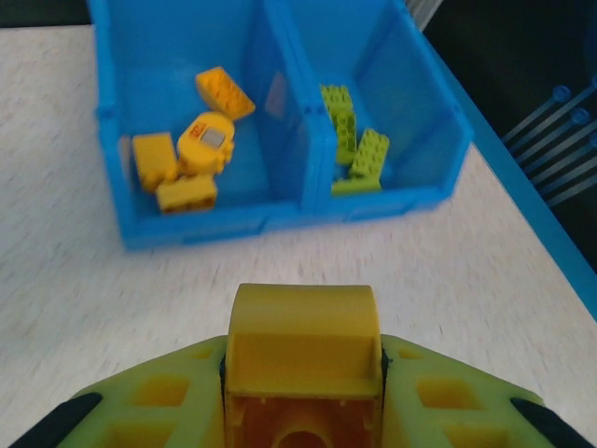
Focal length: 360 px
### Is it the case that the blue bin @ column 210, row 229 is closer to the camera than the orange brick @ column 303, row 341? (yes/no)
no

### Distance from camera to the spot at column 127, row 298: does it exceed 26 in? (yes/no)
no

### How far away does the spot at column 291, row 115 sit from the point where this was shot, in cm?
30.8 cm

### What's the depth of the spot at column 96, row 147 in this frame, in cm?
34.4 cm

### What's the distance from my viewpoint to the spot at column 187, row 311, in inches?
11.9 in

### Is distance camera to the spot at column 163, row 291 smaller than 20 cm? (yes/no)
no

